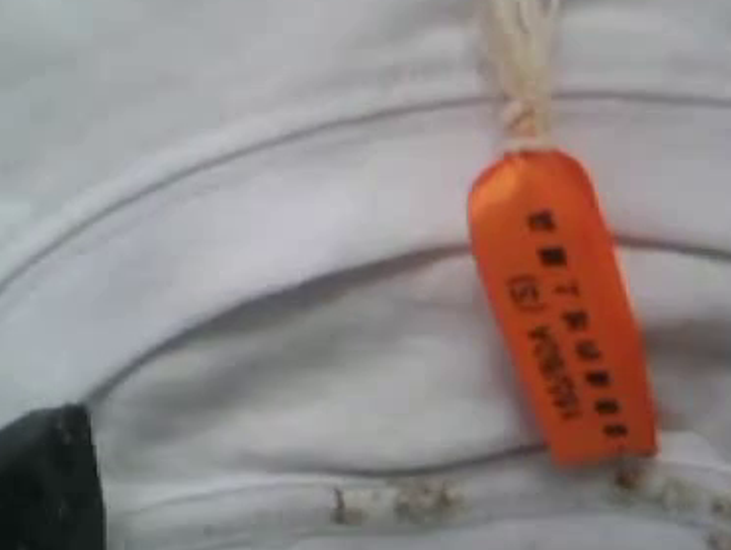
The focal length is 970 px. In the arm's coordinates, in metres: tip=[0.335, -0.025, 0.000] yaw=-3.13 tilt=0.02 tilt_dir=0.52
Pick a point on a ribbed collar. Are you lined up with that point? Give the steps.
Ribbed collar: pixel (334, 525)
Spot straight below the gripper: (482, 437)
Offset right in the picture ≈ -0.020 m
Offset up in the picture ≈ -0.016 m
Picture right, in the arm's axes = (cos(yaw), sin(yaw)) = (cos(-3.13), sin(-3.13)) = (-1.000, -0.012)
Picture up, in the arm's axes = (-sin(yaw), cos(yaw)) = (0.012, -1.000)
Move = offset right × picture right + offset up × picture up = -0.020 × (-1.000, -0.012) + (-0.016) × (0.012, -1.000) = (0.020, 0.016) m
Goal = tip + move = (0.335, -0.025) + (0.020, 0.016) = (0.355, -0.009) m
Distance to move = √(0.020² + 0.016²) = 0.026 m
Lined up (within 0.02 m)? 0.026 ≥ 0.02, so no
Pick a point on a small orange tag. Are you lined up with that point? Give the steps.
Small orange tag: pixel (562, 305)
Spot straight below the gripper: (482, 437)
Offset right in the picture ≈ 0.009 m
Offset up in the picture ≈ 0.024 m
Picture right, in the arm's axes = (cos(yaw), sin(yaw)) = (cos(-3.13), sin(-3.13)) = (-1.000, -0.012)
Picture up, in the arm's axes = (-sin(yaw), cos(yaw)) = (0.012, -1.000)
Move = offset right × picture right + offset up × picture up = 0.009 × (-1.000, -0.012) + 0.024 × (0.012, -1.000) = (-0.009, -0.024) m
Goal = tip + move = (0.335, -0.025) + (-0.009, -0.024) = (0.326, -0.049) m
Distance to move = √((-0.009)² + (-0.024)²) = 0.026 m
Lined up (within 0.02 m)? 0.026 ≥ 0.02, so no
